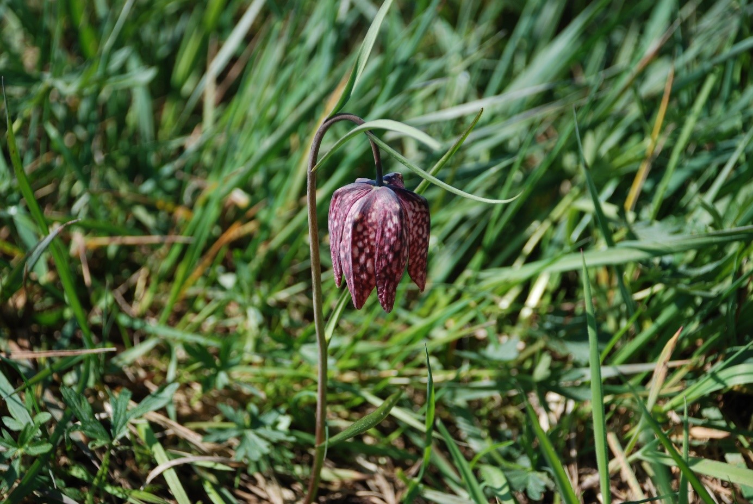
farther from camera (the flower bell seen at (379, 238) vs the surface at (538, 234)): the surface at (538, 234)
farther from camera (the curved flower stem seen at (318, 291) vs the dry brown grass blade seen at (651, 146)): the dry brown grass blade
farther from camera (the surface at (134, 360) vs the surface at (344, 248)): the surface at (134, 360)
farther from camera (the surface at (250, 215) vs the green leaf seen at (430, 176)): the surface at (250, 215)
